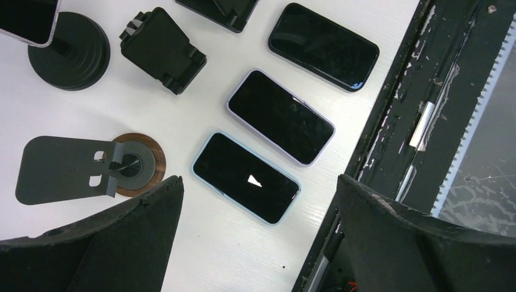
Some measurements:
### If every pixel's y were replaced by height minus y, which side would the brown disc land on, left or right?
left

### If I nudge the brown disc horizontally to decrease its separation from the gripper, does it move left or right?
right

